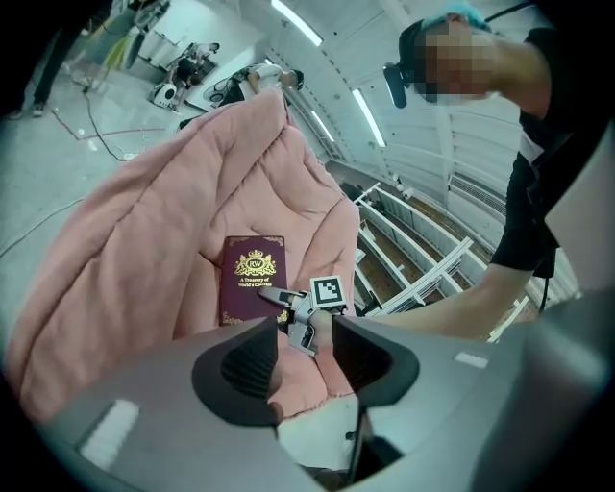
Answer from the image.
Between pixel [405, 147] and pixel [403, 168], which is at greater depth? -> Pixel [403, 168]
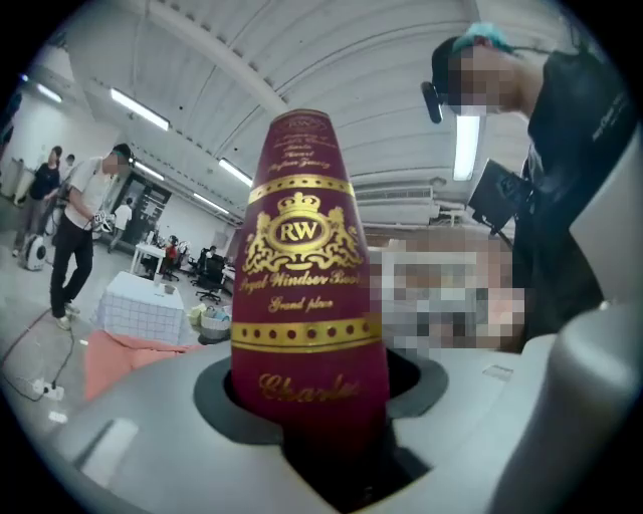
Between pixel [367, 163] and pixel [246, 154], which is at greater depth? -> Pixel [246, 154]
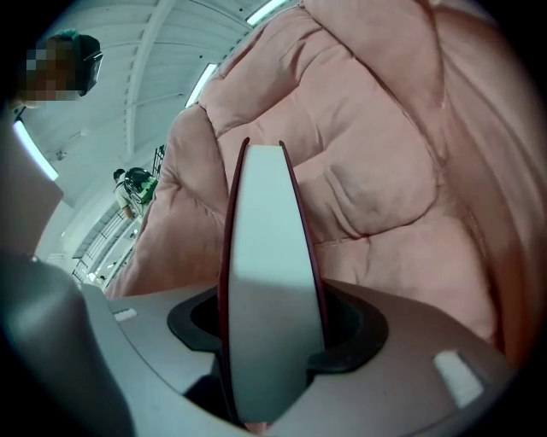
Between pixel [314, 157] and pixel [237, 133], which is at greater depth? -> Pixel [237, 133]
